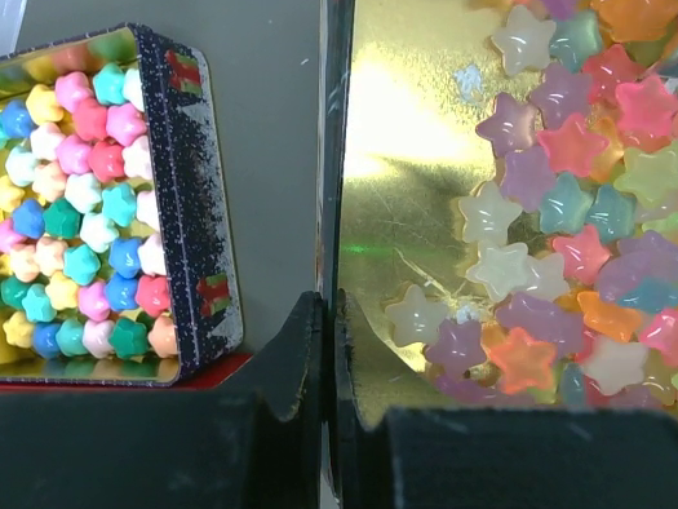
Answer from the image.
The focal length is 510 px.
Which is nearer in depth, pixel (80, 154) or pixel (447, 328)?
a: pixel (447, 328)
b: pixel (80, 154)
=> a
What's the camera's distance to pixel (443, 318)?
a: 170 millimeters
b: 114 millimeters
c: 379 millimeters
d: 254 millimeters
=> a
Could you estimate how far pixel (137, 368) is from the camera?
a: 552 millimeters
b: 2255 millimeters
c: 1116 millimeters
d: 273 millimeters
=> d
what is distance of pixel (354, 140) to the camera
a: 84 millimeters
b: 162 millimeters
=> b
Give the depth of pixel (167, 53) relative to the camera.
a: 510 millimeters
b: 345 millimeters
c: 233 millimeters
d: 754 millimeters
=> c
I'd like the distance from the camera to pixel (257, 197).
a: 377 millimeters
b: 268 millimeters
=> b
